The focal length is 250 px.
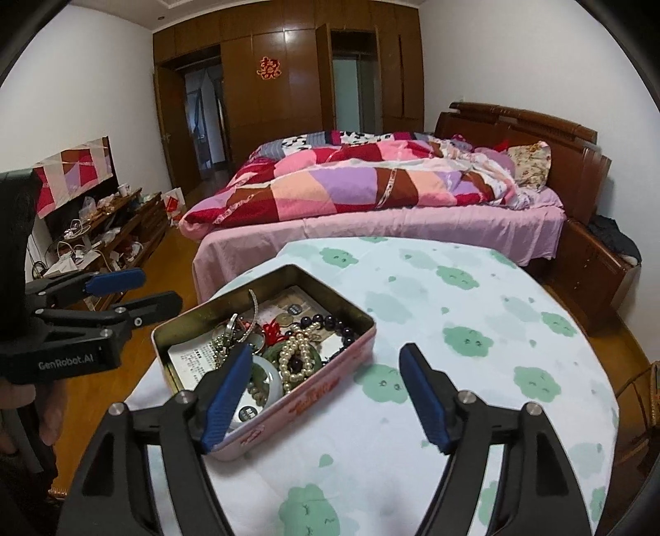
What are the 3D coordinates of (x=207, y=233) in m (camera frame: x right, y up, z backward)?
(-0.443, 0.183, -0.895)

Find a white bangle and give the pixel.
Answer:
(270, 377)

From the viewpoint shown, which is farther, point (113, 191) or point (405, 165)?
point (113, 191)

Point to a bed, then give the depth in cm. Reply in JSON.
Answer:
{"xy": [371, 194], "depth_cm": 90.5}

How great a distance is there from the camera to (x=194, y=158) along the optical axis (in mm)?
3314

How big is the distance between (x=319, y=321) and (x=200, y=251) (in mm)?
742

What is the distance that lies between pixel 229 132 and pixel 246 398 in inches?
132.47

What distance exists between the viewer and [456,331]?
273mm

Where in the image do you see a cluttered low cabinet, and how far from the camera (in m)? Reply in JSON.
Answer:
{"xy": [107, 239], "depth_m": 1.211}

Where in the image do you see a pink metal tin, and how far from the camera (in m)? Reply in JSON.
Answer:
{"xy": [318, 392], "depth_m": 0.211}

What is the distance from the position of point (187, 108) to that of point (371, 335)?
4.35 m

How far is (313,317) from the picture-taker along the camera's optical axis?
0.969ft

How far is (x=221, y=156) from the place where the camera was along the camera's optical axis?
4.18 meters

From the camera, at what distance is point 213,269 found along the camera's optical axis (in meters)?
0.88

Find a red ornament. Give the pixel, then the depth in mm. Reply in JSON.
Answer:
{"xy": [272, 330], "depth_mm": 283}

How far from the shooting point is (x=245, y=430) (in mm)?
159

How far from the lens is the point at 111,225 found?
139.2 centimetres

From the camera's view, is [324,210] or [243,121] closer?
[324,210]

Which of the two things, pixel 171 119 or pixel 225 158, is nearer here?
pixel 171 119

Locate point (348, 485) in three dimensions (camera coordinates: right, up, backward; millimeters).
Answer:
(21, -166, -155)

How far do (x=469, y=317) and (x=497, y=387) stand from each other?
0.345 feet

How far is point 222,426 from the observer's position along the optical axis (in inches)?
2.92
